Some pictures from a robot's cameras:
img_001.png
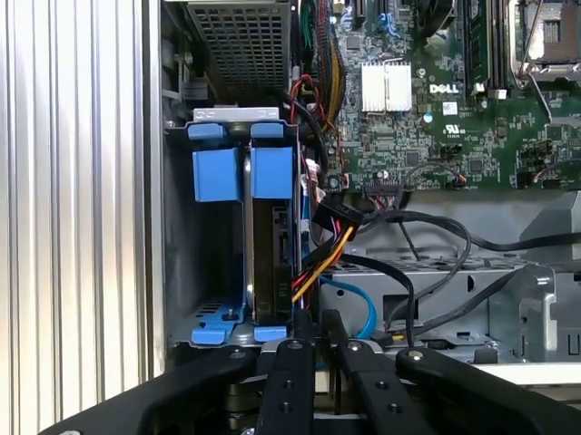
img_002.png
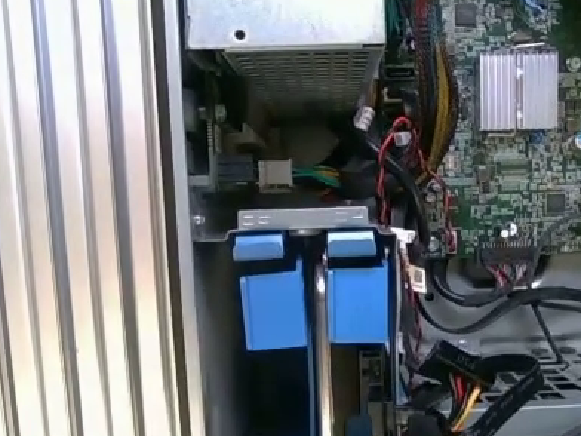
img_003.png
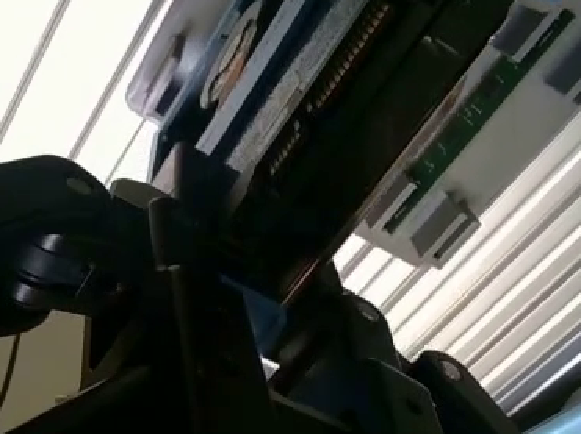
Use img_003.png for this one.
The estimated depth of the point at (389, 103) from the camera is 11 cm.
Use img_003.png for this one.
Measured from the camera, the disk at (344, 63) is 11 cm away.
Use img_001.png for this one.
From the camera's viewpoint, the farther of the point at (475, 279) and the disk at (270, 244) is the point at (475, 279).
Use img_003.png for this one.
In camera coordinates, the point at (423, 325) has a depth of 42 cm.
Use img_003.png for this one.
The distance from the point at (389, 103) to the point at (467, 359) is 36 cm.
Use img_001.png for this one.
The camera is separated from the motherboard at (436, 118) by 32 cm.
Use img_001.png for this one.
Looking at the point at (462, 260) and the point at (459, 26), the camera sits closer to the point at (462, 260).
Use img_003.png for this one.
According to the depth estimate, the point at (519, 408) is 47 cm from the camera.
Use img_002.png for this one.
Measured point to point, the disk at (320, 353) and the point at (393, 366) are 3 cm apart.
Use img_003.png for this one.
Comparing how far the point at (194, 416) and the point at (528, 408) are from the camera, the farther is the point at (528, 408).
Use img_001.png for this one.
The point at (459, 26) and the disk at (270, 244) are 28 cm apart.
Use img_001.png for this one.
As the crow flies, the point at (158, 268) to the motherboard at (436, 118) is 27 cm.
